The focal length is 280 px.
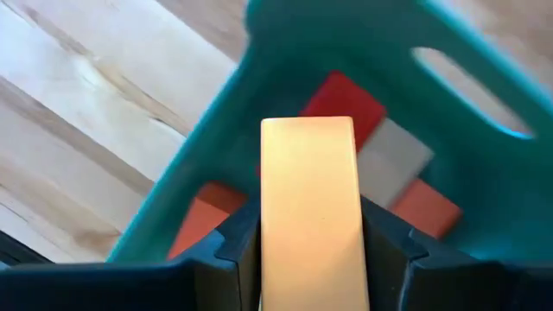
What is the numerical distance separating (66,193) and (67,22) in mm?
103

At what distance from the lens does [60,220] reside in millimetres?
186

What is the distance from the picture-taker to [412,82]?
5.82 inches

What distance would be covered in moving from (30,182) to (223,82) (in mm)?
142

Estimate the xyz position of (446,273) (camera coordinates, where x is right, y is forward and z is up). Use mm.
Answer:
(28, 48, -20)

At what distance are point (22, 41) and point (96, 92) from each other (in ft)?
0.15

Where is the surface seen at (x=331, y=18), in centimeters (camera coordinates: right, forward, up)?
(2.4, 13.7, 6.7)

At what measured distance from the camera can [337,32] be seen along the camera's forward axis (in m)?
0.14

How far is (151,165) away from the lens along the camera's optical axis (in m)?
0.17

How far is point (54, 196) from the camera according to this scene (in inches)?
7.14

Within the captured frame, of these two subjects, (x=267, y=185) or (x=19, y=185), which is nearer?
(x=267, y=185)

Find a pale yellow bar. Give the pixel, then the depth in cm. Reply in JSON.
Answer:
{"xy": [308, 215], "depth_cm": 8.0}

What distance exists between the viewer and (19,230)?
189 mm

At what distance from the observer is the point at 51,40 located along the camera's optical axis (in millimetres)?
156

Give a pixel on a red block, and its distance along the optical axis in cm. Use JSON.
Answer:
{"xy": [346, 104], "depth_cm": 13.3}

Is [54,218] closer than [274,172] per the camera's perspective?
No

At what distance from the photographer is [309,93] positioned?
0.15m

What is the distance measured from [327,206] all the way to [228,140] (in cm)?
8.9

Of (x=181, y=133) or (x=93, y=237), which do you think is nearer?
(x=181, y=133)
